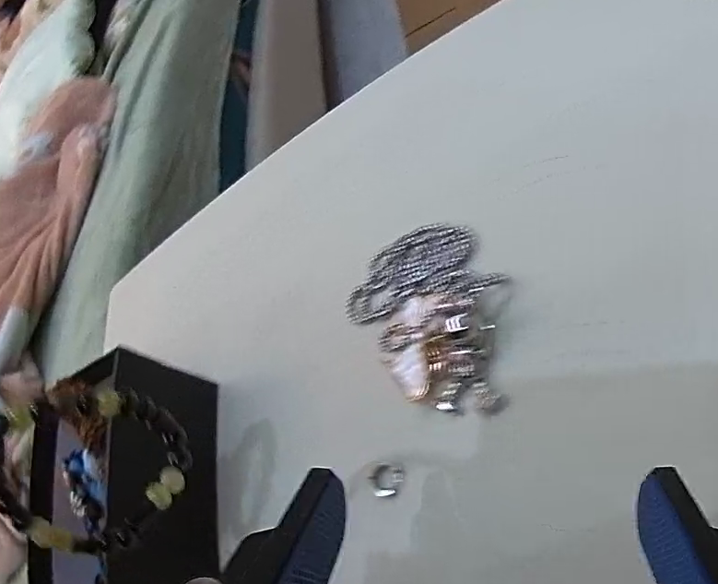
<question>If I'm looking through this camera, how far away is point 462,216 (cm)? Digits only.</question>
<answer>21.8</answer>
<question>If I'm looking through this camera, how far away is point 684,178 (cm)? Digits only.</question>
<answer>16.1</answer>
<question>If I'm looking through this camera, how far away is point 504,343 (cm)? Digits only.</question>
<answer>18.5</answer>
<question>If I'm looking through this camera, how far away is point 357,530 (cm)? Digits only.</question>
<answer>19.5</answer>
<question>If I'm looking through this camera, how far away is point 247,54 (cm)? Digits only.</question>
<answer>85.9</answer>
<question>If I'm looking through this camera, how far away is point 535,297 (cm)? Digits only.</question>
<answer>18.3</answer>
